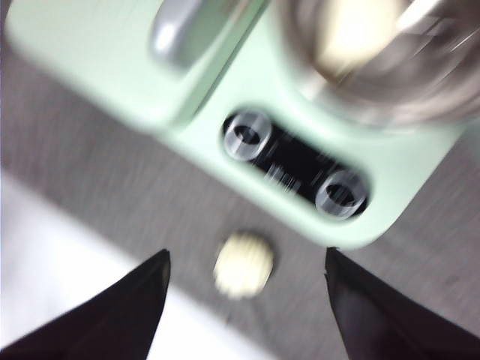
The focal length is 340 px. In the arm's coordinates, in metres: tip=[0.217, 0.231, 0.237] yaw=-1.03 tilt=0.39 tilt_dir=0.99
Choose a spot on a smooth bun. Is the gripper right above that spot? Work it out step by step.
Smooth bun: at (352, 31)
Going straight down, the gripper lands at: (279, 211)
Gap right in the image ~ 0.047 m
Gap up in the image ~ 0.114 m
Image right, in the arm's axes = (cos(yaw), sin(yaw)) = (cos(-1.03), sin(-1.03)) = (0.515, -0.857)
Image up, in the arm's axes = (-sin(yaw), cos(yaw)) = (0.857, 0.515)
Move = gap right * image right + gap up * image up = 0.047 * (0.515, -0.857) + 0.114 * (0.857, 0.515) = (0.122, 0.018) m
New position = tip + move = (0.217, 0.231) + (0.122, 0.018) = (0.339, 0.249) m
Length of the move = sqrt(0.122**2 + 0.018**2) = 0.123 m
Lined up (within 0.02 m)? 0.123 >= 0.02, so no
